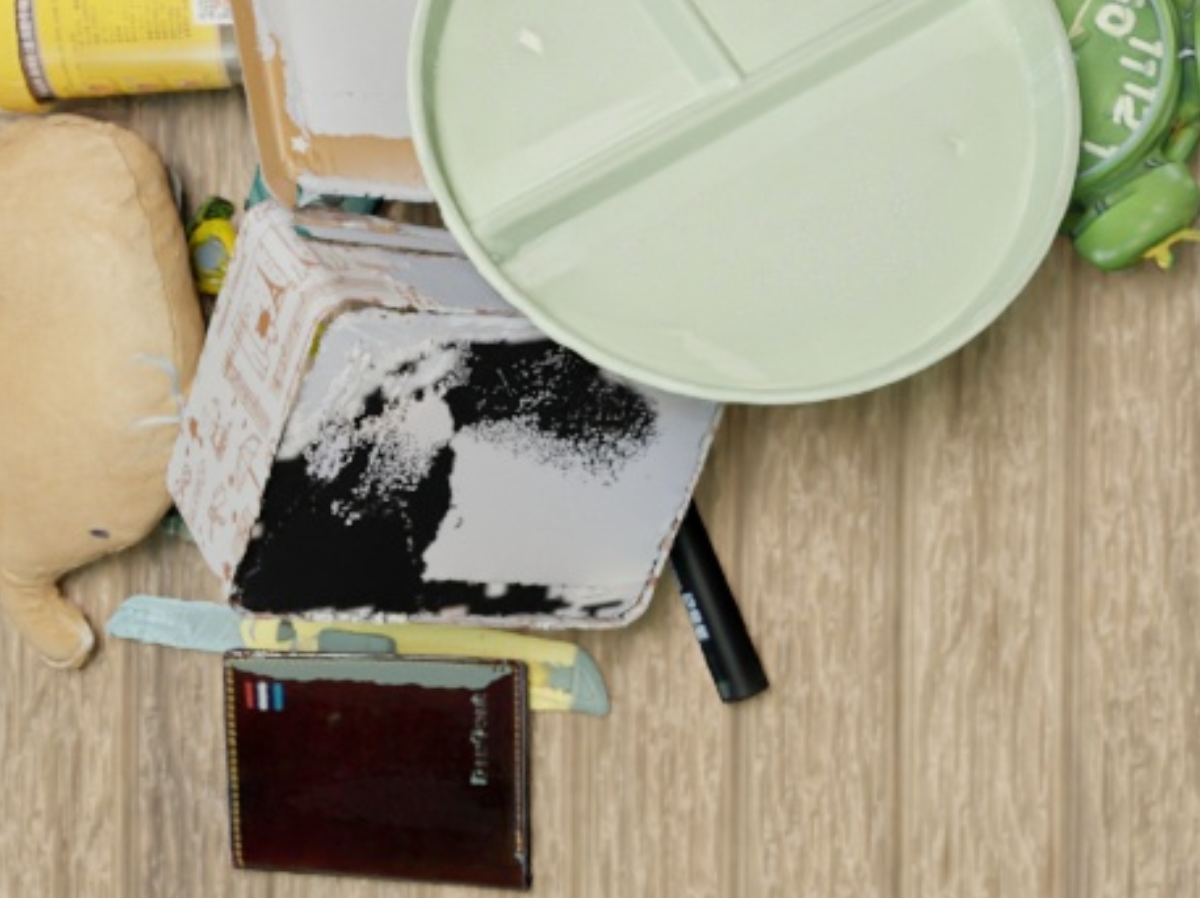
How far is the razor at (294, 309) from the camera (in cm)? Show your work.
Opposite edges: (330, 212), (256, 447)
Physical span across the line of sight ≈ 9.9 cm
Span in the image = √((330 - 256)² + (447 - 212)²) = 246 px
Focal length ≈ 2410 px
Depth = focal length · physical span / span in the image = 2410 · 9.9 / 246 = 97.0 cm
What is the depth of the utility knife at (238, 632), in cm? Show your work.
Opposite edges: (120, 603), (606, 686)
Physical span across the line of sight ≈ 19.8 cm
Span in the image = √((606 - 120)² + (686 - 603)²) = 493 px
Depth = focal length · physical span / span in the image = 2410 · 19.8 / 493 = 96.8 cm
